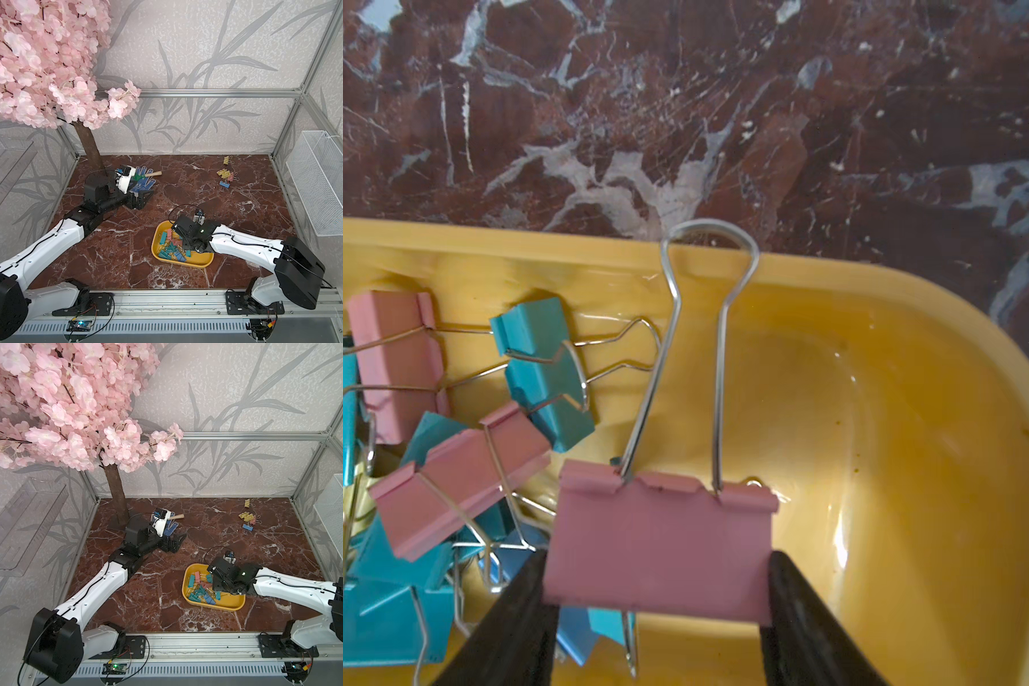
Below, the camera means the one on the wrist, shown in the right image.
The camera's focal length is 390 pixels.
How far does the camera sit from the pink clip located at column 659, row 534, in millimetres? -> Roughly 87 mm from the viewpoint.
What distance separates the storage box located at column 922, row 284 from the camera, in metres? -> 0.078 m from the camera.
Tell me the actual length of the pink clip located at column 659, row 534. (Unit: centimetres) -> It comes to about 4.9 cm.
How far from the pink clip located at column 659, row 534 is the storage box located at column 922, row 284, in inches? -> About 2.9 in.
